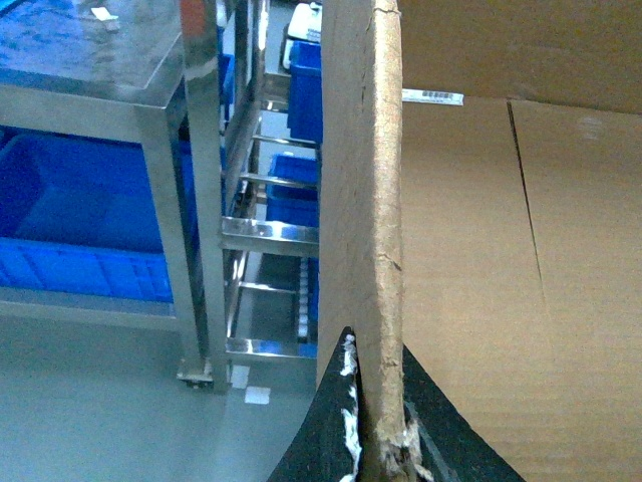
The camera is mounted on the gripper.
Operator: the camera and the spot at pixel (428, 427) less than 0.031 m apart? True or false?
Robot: False
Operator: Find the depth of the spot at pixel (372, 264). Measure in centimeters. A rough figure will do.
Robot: 8
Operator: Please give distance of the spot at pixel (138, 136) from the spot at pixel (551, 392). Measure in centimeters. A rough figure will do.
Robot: 52
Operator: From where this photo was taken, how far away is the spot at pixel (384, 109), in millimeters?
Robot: 82
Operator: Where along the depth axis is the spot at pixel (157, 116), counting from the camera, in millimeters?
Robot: 502
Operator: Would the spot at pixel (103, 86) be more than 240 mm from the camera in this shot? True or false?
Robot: True
